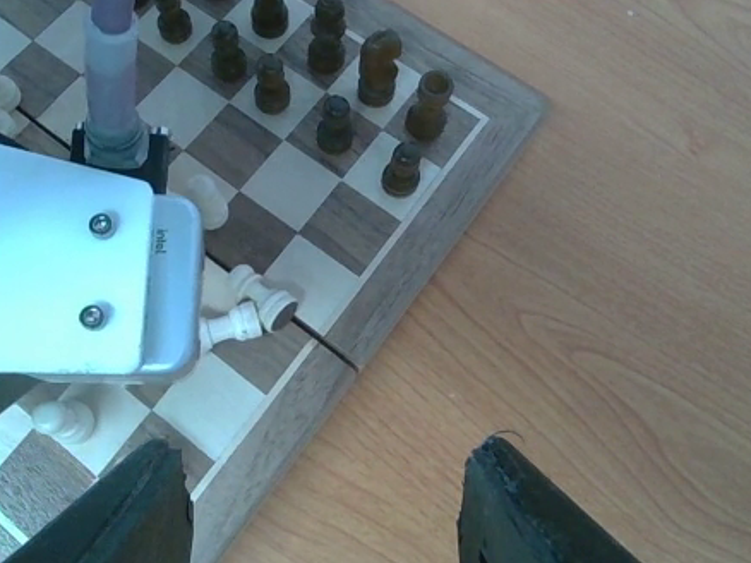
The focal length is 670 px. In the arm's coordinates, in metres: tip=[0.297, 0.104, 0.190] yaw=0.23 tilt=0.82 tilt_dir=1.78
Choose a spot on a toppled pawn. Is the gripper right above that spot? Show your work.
Toppled pawn: at (403, 172)
Spot straight below the gripper: (315, 490)
Error right in the picture: about 0.032 m
Error up in the picture: about 0.116 m
Picture right, in the arm's axes = (cos(yaw), sin(yaw)) = (cos(0.23), sin(0.23)) = (0.974, 0.228)
Picture up, in the arm's axes = (-sin(yaw), cos(yaw)) = (-0.228, 0.974)
Move = error right * picture right + error up * picture up = 0.032 * (0.974, 0.228) + 0.116 * (-0.228, 0.974) = (0.005, 0.120) m
New position = tip + move = (0.297, 0.104) + (0.005, 0.120) = (0.302, 0.224) m
Length of the move = sqrt(0.005^2 + 0.120^2) = 0.120 m
Lined up (within 0.02 m)? 0.120 >= 0.02, so no
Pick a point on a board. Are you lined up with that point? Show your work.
Board: at (314, 223)
Spot straight below the gripper: (315, 490)
Error right in the picture: about -0.002 m
Error up in the picture: about 0.101 m
Picture right, in the arm's axes = (cos(yaw), sin(yaw)) = (cos(0.23), sin(0.23)) = (0.974, 0.228)
Picture up, in the arm's axes = (-sin(yaw), cos(yaw)) = (-0.228, 0.974)
Move = error right * picture right + error up * picture up = -0.002 * (0.974, 0.228) + 0.101 * (-0.228, 0.974) = (-0.025, 0.098) m
New position = tip + move = (0.297, 0.104) + (-0.025, 0.098) = (0.272, 0.202) m
Length of the move = sqrt((-0.025)^2 + 0.098^2) = 0.101 m
Lined up (within 0.02 m)? 0.101 >= 0.02, so no
